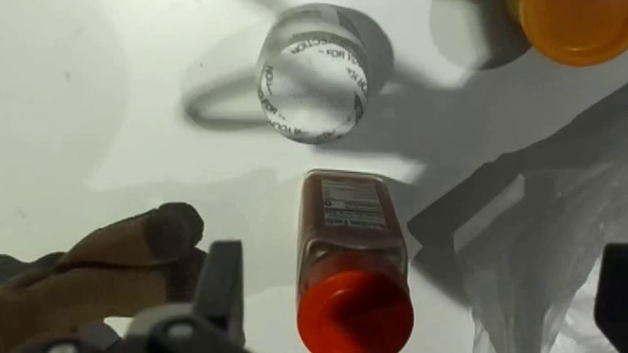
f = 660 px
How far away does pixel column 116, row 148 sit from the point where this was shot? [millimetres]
The camera sees pixel column 116, row 148 at a depth of 337mm.
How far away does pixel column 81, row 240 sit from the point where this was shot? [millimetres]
The camera sees pixel column 81, row 240 at a depth of 345mm.
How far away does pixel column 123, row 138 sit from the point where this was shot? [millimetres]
The camera sees pixel column 123, row 138 at a depth of 335mm.
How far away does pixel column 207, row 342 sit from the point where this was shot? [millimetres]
The camera sees pixel column 207, row 342 at a depth of 112mm.
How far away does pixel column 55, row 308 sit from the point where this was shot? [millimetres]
The camera sees pixel column 55, row 308 at a depth of 312mm.
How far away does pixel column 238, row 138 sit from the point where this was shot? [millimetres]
The camera sees pixel column 238, row 138 at a depth of 336mm.
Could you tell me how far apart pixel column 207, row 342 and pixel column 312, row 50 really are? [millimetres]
Pixel column 207, row 342 and pixel column 312, row 50 are 145mm apart.
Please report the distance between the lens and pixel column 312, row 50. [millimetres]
Pixel column 312, row 50 appears at a camera distance of 236mm.
